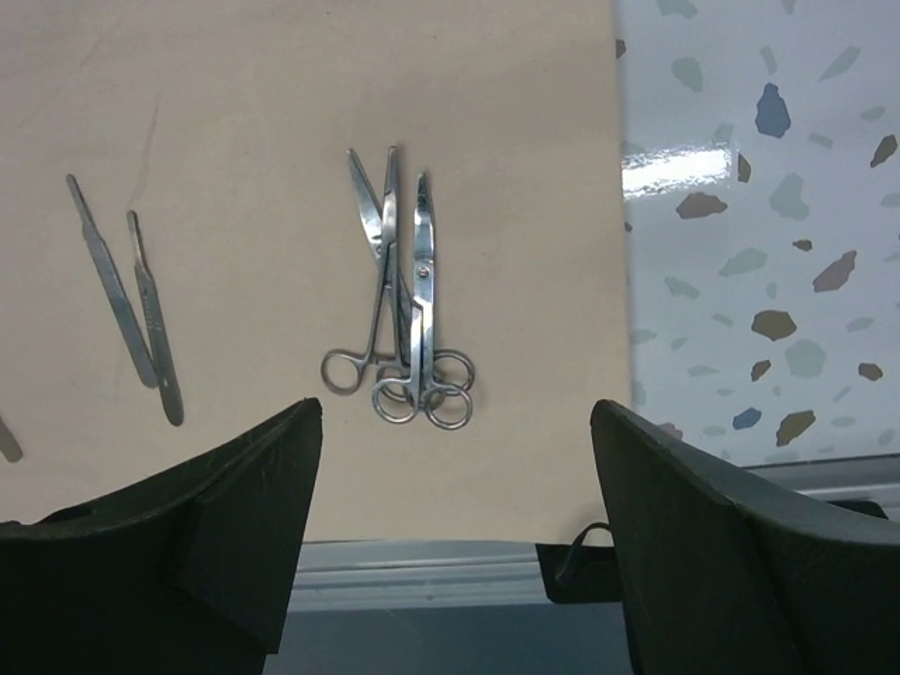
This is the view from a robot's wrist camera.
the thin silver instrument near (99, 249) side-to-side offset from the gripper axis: 19cm left
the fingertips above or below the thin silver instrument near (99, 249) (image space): below
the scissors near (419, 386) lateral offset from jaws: 2cm left
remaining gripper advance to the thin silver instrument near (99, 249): 14cm
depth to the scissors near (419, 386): 30cm
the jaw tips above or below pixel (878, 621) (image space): above
